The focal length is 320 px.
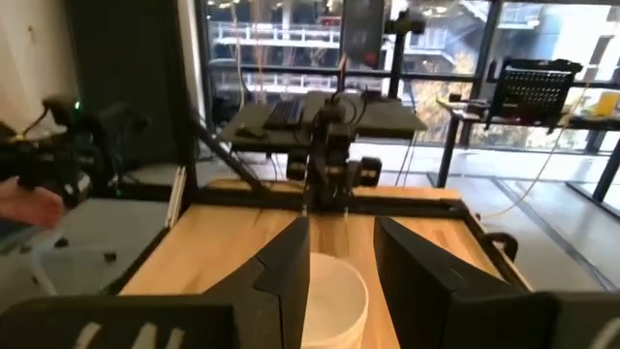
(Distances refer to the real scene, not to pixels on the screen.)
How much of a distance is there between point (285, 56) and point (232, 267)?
3.605m

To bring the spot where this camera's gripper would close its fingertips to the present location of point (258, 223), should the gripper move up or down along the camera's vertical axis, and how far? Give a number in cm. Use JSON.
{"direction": "down", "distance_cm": 10.5}

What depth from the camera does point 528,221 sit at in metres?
2.639

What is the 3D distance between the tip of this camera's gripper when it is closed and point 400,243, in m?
0.031

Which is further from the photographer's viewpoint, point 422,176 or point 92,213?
point 422,176

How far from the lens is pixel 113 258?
194.3cm

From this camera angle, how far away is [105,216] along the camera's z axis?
237.2 centimetres

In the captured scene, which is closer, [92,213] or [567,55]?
[92,213]

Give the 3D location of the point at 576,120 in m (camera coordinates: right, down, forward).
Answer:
(1.985, -0.409, 2.352)

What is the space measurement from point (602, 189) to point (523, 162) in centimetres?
97.7

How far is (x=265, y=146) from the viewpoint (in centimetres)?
119.2

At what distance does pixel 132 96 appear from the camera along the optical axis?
10.122 feet

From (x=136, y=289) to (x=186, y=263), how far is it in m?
0.101

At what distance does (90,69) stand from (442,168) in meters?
3.497

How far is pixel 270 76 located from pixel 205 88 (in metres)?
0.803

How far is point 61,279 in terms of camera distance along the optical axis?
1751 millimetres

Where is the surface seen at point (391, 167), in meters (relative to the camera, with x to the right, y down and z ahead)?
(0.849, -0.082, 3.478)

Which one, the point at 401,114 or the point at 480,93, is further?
the point at 480,93

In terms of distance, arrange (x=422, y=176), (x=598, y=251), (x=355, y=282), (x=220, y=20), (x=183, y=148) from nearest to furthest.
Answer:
(x=355, y=282), (x=183, y=148), (x=598, y=251), (x=422, y=176), (x=220, y=20)

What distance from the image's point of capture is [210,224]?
0.783m

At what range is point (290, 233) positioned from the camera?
0.089 metres

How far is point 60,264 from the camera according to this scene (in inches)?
73.36

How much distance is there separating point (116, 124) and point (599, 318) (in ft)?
3.428

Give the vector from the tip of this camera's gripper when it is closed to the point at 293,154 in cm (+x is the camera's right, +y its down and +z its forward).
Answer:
(-5.6, -6.0, 53.8)

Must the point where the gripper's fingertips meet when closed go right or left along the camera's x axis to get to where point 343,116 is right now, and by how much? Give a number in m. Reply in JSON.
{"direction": "right", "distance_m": 0.050}

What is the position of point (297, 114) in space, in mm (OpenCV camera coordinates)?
(-78, -268, 1410)

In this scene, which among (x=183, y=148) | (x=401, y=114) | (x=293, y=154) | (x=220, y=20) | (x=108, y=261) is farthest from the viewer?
(x=220, y=20)
